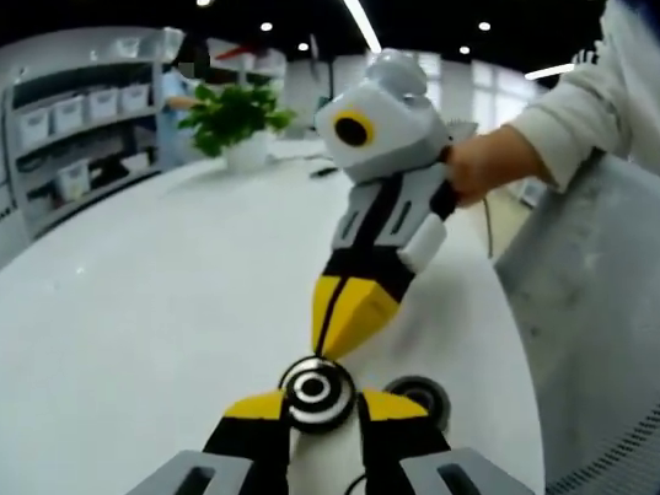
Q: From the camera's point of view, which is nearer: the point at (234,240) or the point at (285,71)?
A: point at (234,240)
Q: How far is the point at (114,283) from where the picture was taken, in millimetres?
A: 248
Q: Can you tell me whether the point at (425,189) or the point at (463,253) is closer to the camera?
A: point at (425,189)
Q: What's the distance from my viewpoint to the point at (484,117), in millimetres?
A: 3766
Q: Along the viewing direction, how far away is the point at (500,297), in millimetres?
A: 220
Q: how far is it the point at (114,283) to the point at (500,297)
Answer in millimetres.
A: 449
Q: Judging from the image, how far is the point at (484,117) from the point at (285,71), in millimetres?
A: 3650
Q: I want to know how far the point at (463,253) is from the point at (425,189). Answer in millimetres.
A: 195
